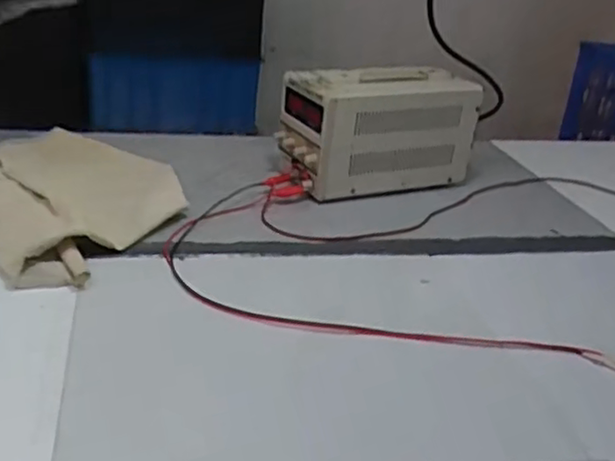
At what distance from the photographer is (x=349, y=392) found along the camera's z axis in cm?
53.4

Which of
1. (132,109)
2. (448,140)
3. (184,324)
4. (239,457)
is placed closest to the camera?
(239,457)

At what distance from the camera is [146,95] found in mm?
1997

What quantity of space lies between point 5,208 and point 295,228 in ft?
1.197

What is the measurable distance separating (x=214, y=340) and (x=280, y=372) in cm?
7.2

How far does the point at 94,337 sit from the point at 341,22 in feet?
6.086

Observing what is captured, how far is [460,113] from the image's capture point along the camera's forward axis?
3.225 feet

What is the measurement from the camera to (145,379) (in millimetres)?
547

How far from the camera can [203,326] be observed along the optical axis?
0.613m

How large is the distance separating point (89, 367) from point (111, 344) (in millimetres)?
34

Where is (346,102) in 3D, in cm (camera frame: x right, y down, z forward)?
(4.9, -16.4, 87.7)

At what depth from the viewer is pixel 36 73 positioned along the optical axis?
6.129 ft

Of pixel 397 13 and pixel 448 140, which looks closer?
pixel 448 140

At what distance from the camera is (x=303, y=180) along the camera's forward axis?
3.043 feet

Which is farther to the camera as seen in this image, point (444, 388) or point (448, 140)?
point (448, 140)

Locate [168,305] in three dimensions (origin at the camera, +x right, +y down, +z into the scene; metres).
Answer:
(-0.135, 0.072, 0.650)

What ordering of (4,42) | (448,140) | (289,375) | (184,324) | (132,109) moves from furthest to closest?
(132,109) > (4,42) > (448,140) > (184,324) > (289,375)

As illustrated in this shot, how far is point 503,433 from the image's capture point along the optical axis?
0.521 meters

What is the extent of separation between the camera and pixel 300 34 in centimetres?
235.6

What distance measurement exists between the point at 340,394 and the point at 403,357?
0.058m

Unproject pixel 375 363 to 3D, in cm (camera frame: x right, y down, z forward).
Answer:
(5.4, 10.6, 54.3)

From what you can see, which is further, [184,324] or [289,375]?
[184,324]

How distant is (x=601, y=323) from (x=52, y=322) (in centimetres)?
61.1
